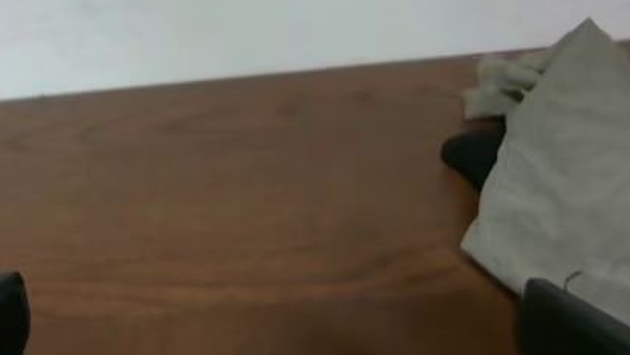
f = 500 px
Prompt: By how much should the gripper move forward to bring its tips level with the cloth at pixel (621, 214), in centimetres?
Response: about 19 cm

Prompt: Compute the lateral displacement of the cloth at pixel (621, 214) from the center of the fingertips. Measure in centimetres.
Response: 22 cm right

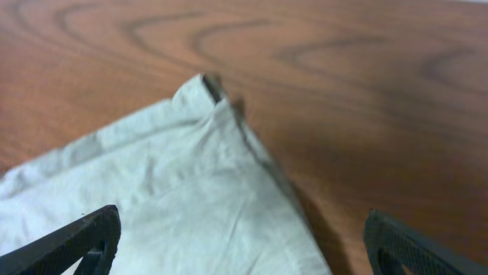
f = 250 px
Prompt: By how much should the gripper move forward to bring its tips level with the cloth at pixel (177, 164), in centimetres?
Response: about 13 cm

Prompt: Compute the lateral displacement of the cloth from the center of the fingertips. Measure in centimetres.
Response: 6 cm left

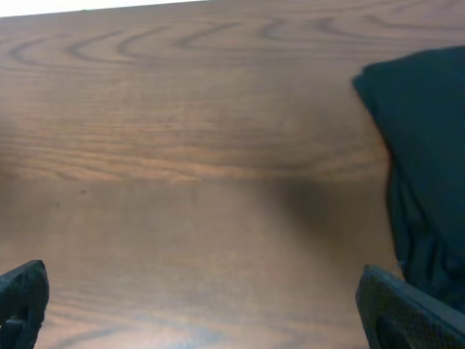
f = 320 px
Prompt: By how much should the gripper move forward to bring its tips level with the garment at pixel (436, 101), in centimetres?
Response: about 32 cm

Prompt: Compute the lateral displacement of the garment at pixel (436, 101) from the center of the fingertips. Measure in centimetres.
Response: 29 cm right

